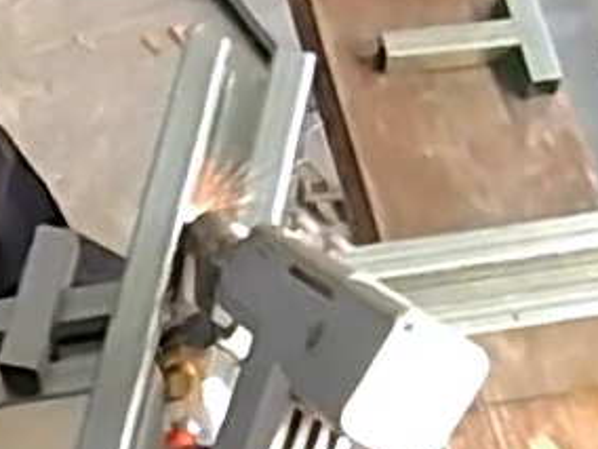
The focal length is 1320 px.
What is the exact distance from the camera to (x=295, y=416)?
1.289 ft

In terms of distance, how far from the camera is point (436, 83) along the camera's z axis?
0.860 metres

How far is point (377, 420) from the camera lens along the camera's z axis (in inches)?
14.15

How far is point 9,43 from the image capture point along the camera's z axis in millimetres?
1658

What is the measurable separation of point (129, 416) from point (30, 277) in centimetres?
14.4

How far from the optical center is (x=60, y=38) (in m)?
1.674

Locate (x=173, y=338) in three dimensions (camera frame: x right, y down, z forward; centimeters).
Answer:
(-4.9, 4.4, 50.9)

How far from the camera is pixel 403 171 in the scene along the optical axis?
0.827 metres

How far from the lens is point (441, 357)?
360mm

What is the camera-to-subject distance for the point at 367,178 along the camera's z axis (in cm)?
82.9

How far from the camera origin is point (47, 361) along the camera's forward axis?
621mm

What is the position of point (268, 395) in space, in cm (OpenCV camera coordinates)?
(-0.9, 5.2, 39.6)

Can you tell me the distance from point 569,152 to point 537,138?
0.085 ft

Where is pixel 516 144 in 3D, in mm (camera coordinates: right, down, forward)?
(135, -49, 838)
